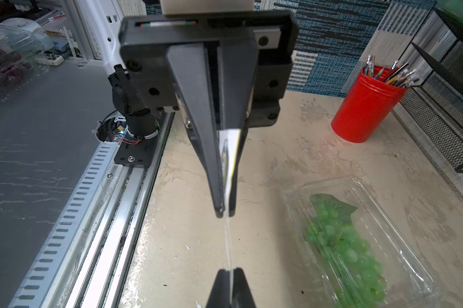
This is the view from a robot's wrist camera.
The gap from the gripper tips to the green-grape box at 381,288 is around 30.7 cm.
